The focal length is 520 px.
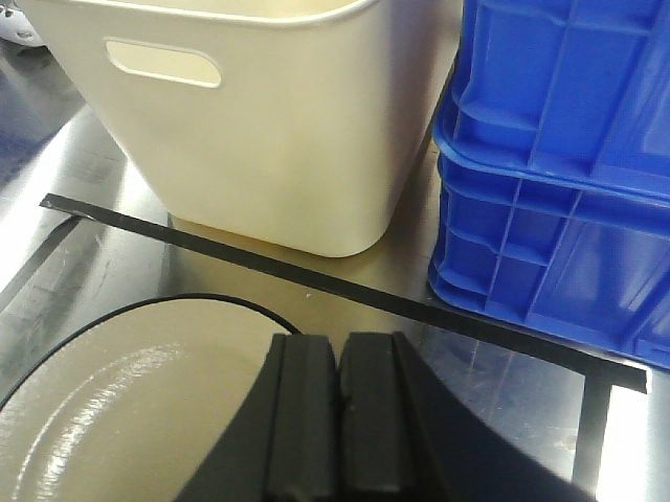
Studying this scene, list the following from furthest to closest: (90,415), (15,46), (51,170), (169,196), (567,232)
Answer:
(15,46), (51,170), (169,196), (90,415), (567,232)

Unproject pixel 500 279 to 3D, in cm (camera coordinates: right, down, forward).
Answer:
(11.5, 3.1, 36.2)

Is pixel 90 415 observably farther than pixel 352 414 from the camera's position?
Yes

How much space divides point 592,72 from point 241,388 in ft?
0.891

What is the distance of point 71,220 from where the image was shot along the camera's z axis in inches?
19.92

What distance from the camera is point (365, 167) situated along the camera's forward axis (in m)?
0.365

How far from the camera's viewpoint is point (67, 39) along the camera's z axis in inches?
12.97

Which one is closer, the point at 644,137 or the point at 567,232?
the point at 644,137

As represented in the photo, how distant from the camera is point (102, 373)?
357mm

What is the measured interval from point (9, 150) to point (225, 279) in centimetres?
32.1

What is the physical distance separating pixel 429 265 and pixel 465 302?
0.042 meters

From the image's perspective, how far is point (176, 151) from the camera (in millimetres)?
395

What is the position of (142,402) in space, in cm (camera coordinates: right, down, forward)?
(-12.8, 11.2, 34.8)

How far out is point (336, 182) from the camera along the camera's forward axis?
1.203ft

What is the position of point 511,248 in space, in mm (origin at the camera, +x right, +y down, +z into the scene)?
(111, 8, 329)

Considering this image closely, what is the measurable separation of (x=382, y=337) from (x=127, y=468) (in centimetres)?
28.9

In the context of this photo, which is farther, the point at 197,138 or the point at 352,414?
the point at 197,138

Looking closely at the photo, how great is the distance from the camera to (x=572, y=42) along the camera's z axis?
215mm

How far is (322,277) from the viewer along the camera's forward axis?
43.2cm

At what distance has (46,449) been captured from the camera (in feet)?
1.086

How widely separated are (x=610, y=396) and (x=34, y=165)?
577mm

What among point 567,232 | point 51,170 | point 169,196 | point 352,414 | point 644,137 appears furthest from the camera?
point 51,170

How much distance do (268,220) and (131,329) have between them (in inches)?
5.27
